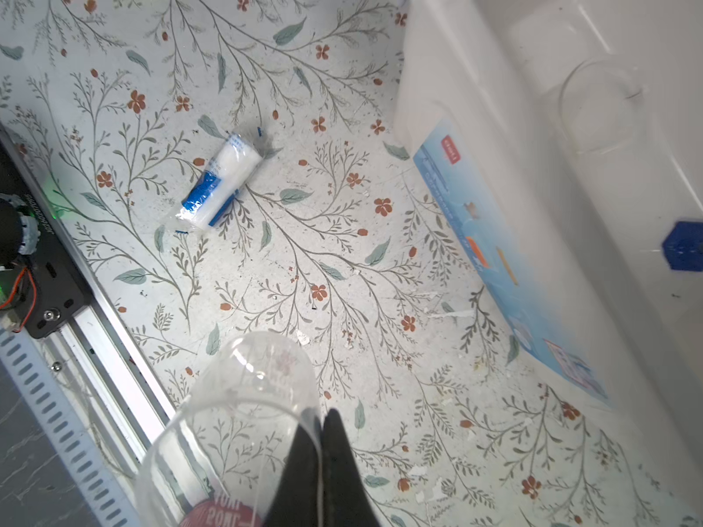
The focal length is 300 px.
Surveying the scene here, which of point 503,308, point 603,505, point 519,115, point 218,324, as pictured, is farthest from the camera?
point 603,505

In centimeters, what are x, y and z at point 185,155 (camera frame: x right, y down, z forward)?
(-16.1, -9.8, 26.8)

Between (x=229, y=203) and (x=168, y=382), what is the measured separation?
17.8 cm

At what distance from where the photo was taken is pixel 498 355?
28.9 centimetres

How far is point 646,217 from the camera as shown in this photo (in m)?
0.284

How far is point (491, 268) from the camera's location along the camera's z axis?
22.7 cm

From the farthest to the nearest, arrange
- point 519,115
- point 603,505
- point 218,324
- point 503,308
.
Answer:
point 603,505 > point 218,324 > point 503,308 > point 519,115

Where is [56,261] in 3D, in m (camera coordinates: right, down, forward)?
(-0.288, -0.002, 0.260)

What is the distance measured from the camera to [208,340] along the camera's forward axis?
277 mm

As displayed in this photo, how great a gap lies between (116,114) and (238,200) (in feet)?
0.476

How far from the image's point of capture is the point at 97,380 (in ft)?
0.905

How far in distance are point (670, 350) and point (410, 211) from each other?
19.0 centimetres

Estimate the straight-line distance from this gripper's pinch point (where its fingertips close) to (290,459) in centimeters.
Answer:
2.4

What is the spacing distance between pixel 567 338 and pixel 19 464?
493 mm

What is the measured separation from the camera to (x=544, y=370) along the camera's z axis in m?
0.260

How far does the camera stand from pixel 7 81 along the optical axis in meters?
0.257

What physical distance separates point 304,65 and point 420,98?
0.489 feet

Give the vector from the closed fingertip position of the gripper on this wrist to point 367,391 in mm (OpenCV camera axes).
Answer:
(24, 65, 191)

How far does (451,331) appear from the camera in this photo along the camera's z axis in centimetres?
28.6

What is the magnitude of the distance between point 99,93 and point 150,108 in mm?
53

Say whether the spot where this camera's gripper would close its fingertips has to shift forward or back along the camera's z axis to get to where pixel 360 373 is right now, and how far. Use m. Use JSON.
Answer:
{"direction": "forward", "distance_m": 0.190}

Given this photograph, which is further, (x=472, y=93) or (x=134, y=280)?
(x=134, y=280)

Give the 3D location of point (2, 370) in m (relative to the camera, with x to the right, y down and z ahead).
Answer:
(-0.357, 0.103, 0.269)

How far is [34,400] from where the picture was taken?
272 mm

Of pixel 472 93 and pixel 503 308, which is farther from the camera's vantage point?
pixel 503 308

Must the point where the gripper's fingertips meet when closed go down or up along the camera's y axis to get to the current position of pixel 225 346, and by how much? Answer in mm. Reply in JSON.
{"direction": "down", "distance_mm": 27}
